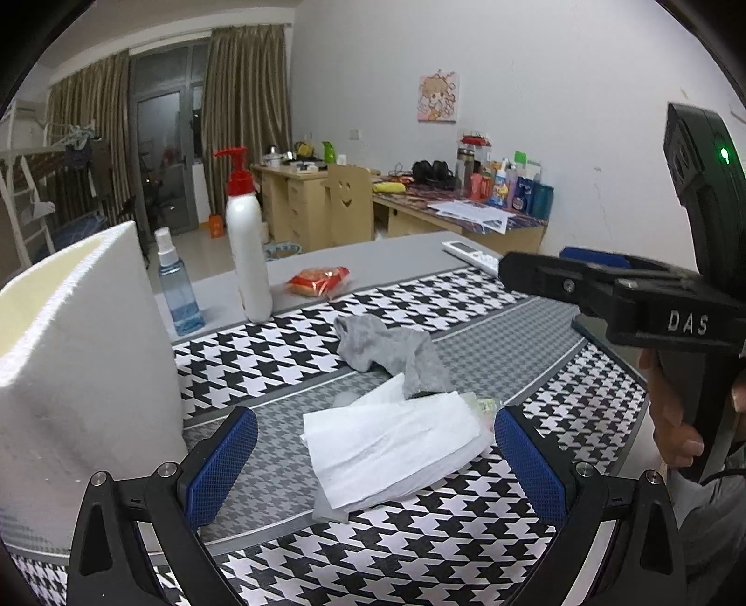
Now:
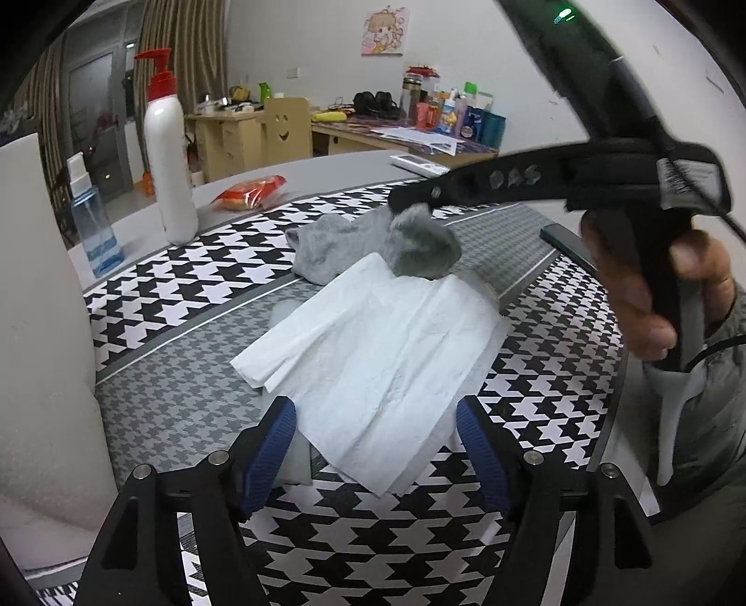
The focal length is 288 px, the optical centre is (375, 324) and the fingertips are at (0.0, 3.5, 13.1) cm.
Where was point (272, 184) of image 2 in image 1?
[337, 277]
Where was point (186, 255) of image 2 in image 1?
[262, 334]
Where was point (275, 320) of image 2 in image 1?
[336, 405]
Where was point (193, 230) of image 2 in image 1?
[269, 311]
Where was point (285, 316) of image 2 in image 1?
[345, 405]
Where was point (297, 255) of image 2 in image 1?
[343, 342]
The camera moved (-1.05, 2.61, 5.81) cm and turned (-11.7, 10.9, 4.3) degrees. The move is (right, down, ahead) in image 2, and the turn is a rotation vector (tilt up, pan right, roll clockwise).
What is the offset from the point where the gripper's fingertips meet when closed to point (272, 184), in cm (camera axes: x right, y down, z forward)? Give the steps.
Match in image 1: (337, 277)
Lens distortion: too large to triangulate
Depth ≈ 27.7 cm
Right of the camera ≈ -11.4 cm
Down from the camera ≈ -15.5 cm
Offset = (right, down, depth) - fingertips = (-11.4, -15.5, 27.7) - (0.0, 3.5, 13.1) = (-11.4, -19.0, 14.6) cm
Would the fingertips close on that exact spot? no
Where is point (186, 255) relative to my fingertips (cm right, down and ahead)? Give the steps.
Match in image 1: (262, 334)
Lens distortion: too large to triangulate
Depth ≈ 21.6 cm
Right of the camera ≈ -17.3 cm
Down from the camera ≈ -6.3 cm
Offset = (right, down, depth) - fingertips = (-17.3, -6.3, 21.6) - (0.0, 3.5, 13.1) = (-17.3, -9.8, 8.5) cm
Would the fingertips close on that exact spot? no
